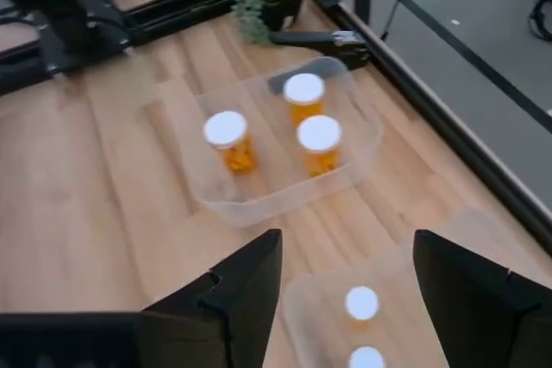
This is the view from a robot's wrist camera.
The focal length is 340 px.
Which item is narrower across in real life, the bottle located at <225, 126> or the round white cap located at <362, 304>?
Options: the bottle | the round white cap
the round white cap
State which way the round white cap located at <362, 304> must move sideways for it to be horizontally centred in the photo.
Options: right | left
left
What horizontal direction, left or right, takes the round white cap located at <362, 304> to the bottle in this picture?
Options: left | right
left
